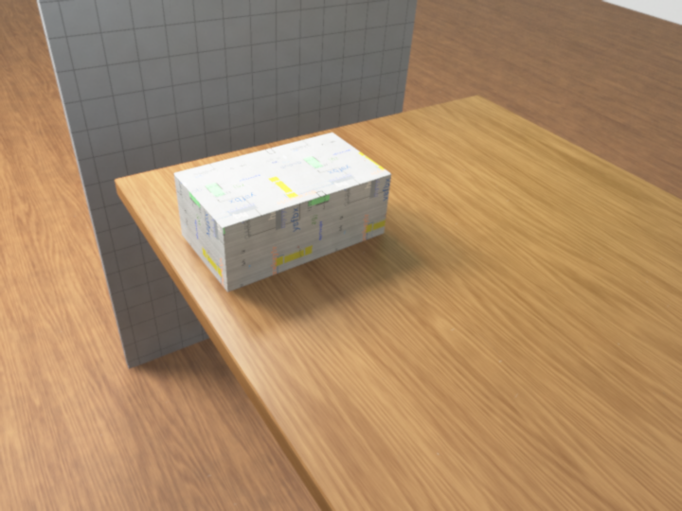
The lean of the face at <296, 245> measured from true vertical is 0 deg.
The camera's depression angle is 38 deg.
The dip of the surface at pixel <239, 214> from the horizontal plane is 0 deg.
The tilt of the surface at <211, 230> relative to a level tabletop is 90 deg.
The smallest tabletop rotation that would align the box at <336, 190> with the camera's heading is 52 deg.
